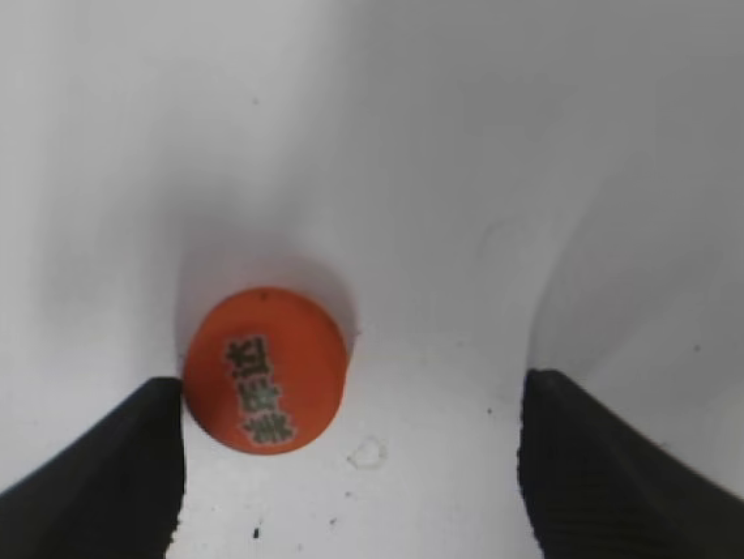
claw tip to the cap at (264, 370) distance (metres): 0.02
